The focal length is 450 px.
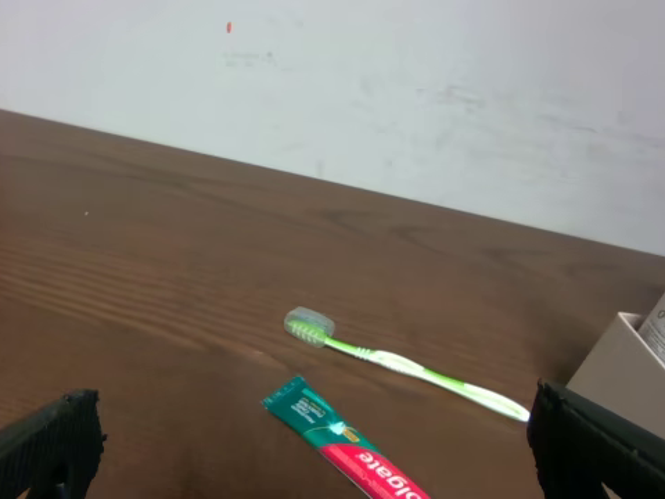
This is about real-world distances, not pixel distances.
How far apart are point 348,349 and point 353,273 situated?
11.2cm

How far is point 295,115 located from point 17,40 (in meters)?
0.39

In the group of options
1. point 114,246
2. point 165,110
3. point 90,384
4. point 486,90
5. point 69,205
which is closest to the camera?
point 90,384

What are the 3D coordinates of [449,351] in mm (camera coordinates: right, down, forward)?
(96, 84, 376)

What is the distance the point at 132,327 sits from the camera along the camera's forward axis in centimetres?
32.6

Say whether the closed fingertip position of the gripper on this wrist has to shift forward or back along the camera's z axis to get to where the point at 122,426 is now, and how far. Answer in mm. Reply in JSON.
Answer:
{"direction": "forward", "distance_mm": 164}

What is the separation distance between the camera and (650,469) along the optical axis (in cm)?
6.5

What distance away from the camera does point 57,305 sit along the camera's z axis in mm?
329

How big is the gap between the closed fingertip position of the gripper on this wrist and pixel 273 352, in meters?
0.25

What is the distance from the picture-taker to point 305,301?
0.40 metres

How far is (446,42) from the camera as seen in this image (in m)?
0.53

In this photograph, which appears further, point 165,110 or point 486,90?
point 165,110

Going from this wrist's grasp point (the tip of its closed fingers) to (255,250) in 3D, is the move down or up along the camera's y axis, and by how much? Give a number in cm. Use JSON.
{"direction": "up", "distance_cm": 3.3}

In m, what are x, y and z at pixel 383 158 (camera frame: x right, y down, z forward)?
(0.066, -0.121, 0.605)

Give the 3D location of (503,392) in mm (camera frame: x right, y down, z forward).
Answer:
(130, 109, 349)

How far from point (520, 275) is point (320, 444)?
33.5 cm

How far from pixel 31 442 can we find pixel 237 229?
409 millimetres

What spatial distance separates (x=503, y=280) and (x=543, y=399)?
0.42 metres

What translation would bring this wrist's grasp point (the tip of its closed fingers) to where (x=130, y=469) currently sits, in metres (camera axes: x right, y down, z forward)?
(-0.104, 0.087, 0.144)

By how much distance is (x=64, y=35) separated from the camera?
0.56 m

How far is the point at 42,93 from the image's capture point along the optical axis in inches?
23.75

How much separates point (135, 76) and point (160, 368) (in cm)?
44.2

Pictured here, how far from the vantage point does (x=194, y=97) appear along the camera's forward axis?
586 mm

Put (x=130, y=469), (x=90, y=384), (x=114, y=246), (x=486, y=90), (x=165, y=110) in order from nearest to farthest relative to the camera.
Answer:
(x=130, y=469), (x=90, y=384), (x=114, y=246), (x=486, y=90), (x=165, y=110)

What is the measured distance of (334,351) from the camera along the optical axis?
1.148 ft

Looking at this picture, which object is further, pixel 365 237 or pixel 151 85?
pixel 151 85

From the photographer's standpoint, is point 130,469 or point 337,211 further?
point 337,211
